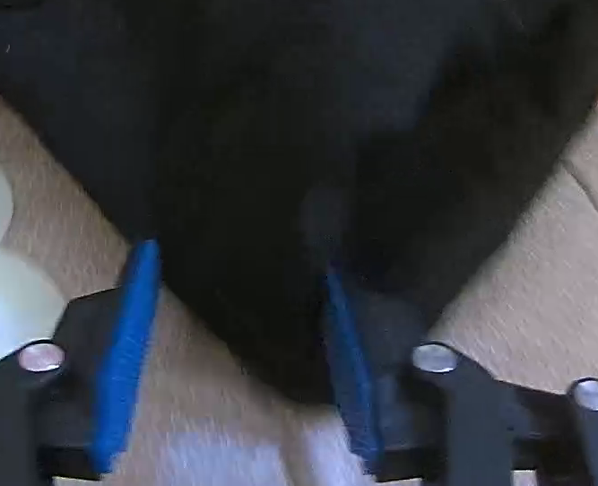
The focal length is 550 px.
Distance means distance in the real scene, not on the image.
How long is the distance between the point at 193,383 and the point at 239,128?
0.233 ft

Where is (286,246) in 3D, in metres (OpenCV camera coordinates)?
(-0.003, 0.001, 0.130)

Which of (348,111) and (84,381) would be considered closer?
(84,381)

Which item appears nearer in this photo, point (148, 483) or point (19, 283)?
point (148, 483)

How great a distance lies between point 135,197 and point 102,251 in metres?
0.026

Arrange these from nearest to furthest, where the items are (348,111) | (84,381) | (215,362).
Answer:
(84,381)
(348,111)
(215,362)

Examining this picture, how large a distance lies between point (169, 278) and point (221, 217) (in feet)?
0.092

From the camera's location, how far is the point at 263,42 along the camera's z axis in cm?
13.6

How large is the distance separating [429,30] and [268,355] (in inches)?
3.77

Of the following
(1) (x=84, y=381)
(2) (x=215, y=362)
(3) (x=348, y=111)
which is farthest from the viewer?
(2) (x=215, y=362)

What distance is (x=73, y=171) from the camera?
6.56 inches

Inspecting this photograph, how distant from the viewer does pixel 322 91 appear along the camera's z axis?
0.426ft

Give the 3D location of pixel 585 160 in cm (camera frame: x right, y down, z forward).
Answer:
(9.9, -2.3, 17.1)

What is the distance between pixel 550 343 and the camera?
5.98 inches

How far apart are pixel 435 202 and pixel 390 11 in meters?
0.052

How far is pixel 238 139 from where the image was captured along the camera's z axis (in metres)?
0.135

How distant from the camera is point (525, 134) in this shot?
146 millimetres

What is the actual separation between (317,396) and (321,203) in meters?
0.051

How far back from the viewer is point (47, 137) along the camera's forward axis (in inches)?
6.55

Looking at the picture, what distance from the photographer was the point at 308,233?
0.128 meters

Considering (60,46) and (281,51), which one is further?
(60,46)

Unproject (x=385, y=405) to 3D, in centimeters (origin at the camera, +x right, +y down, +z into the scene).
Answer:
(1.3, 2.4, 7.9)

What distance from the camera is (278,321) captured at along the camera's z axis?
0.443ft
